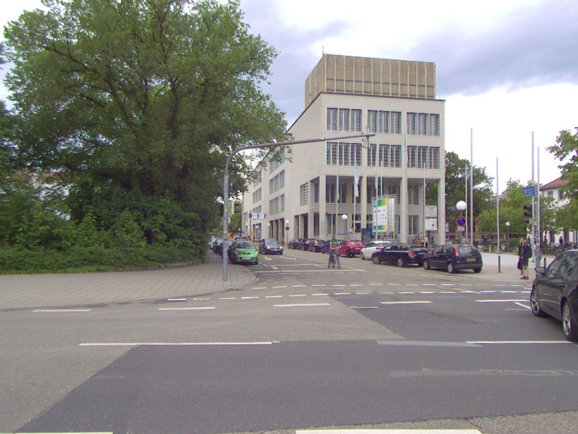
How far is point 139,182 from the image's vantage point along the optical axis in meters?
24.4

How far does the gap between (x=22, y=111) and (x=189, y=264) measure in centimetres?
1257

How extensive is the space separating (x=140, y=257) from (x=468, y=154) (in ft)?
85.9

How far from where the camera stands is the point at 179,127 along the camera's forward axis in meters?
24.3

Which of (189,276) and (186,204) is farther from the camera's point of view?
(186,204)

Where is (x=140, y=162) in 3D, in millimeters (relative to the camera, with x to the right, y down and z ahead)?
(-8571, -3015, 23927)

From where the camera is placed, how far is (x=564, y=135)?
21204mm

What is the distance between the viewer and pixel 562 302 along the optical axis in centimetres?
650

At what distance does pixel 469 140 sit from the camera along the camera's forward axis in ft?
111

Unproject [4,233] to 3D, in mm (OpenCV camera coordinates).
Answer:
(-12039, 674, 17216)

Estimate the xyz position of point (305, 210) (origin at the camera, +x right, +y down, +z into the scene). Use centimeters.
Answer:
(232, -94, 6174)

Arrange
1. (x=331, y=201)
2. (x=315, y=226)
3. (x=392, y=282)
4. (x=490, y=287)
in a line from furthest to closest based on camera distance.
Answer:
(x=315, y=226) > (x=331, y=201) > (x=392, y=282) > (x=490, y=287)

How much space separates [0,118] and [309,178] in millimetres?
43284

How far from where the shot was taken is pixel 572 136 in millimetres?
22433

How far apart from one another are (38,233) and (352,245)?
25.4m

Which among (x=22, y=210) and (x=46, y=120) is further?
(x=46, y=120)

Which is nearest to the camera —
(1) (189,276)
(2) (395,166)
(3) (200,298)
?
(3) (200,298)

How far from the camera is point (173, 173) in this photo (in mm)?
26029

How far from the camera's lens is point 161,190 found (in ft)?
82.3

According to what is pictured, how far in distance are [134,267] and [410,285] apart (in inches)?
485

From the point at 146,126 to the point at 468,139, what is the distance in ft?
80.3

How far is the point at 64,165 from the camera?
23.6 m

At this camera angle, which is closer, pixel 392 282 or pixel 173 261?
pixel 392 282
